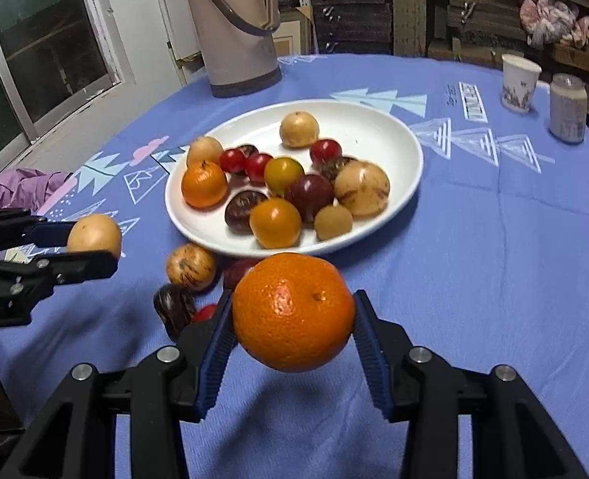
Pixel (450, 202) lies at roughly 9.8 inches from the camera.
As for pixel (447, 258) and pixel (350, 299), the farther away is pixel (447, 258).
Pixel (326, 95) and pixel (74, 325) sit about 19.1 inches from each other.
Looking at pixel (326, 95) and pixel (445, 319), the camera sits closer to pixel (445, 319).
